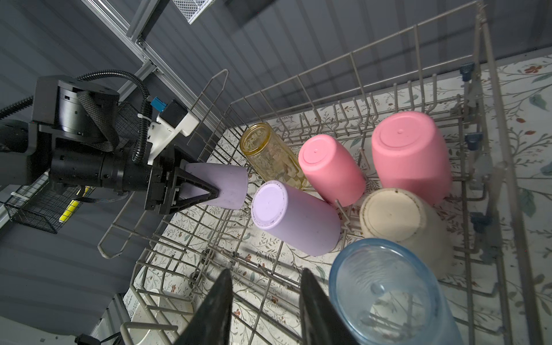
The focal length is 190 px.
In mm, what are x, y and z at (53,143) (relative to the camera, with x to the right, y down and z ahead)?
(-258, -27, 234)

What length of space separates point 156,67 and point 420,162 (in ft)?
2.93

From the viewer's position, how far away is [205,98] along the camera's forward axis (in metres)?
0.85

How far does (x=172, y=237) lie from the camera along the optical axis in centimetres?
66.6

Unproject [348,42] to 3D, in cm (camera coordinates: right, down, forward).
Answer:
(19.0, -27.0, 44.5)

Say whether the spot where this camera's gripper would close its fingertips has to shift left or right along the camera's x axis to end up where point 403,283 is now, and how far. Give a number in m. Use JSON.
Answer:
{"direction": "right", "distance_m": 0.086}

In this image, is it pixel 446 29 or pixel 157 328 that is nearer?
pixel 157 328

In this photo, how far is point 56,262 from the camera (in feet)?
1.92

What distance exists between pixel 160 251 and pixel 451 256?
74.4cm

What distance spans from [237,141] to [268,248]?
1.524ft

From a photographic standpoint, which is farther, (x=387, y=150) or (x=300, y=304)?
(x=387, y=150)

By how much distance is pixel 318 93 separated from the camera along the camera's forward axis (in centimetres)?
59.3

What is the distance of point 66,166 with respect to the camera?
23.8 cm

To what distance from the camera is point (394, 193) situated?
17.7 cm

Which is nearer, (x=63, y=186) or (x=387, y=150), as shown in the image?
(x=387, y=150)

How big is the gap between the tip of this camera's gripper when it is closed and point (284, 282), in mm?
278

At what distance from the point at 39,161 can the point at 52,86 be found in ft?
0.27

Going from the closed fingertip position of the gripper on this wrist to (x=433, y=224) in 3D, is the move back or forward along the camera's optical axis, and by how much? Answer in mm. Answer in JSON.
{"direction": "forward", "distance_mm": 65}

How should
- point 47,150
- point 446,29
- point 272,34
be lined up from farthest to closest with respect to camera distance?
point 272,34, point 446,29, point 47,150

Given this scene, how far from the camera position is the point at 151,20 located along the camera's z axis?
2.043 feet

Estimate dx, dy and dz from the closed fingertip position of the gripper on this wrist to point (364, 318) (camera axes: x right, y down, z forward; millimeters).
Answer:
(63, 38, 26)

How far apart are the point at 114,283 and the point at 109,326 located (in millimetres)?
130

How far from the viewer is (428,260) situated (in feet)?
0.53

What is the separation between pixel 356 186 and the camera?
29.4cm

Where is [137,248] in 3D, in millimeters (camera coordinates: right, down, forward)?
(-490, 289, 738)

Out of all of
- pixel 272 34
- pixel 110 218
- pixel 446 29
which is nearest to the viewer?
pixel 446 29

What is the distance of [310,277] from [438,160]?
20.6 centimetres
